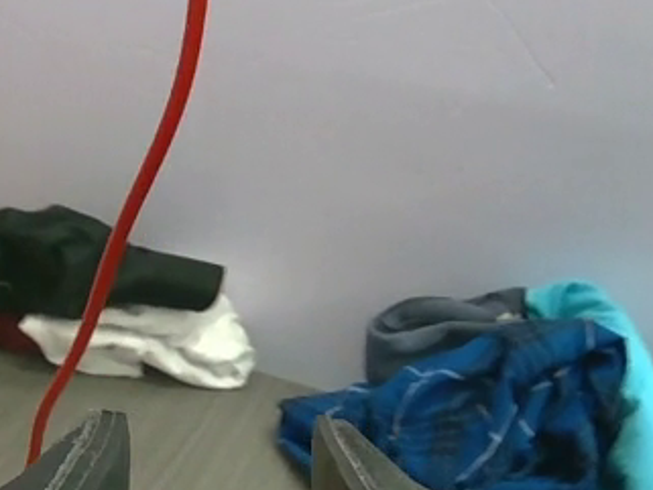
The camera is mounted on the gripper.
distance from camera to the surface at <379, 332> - 65.5 cm
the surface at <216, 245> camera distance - 79.9 cm
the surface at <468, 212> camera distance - 72.5 cm
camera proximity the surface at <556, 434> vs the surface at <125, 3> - The surface at <556, 434>
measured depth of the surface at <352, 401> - 63.7 cm
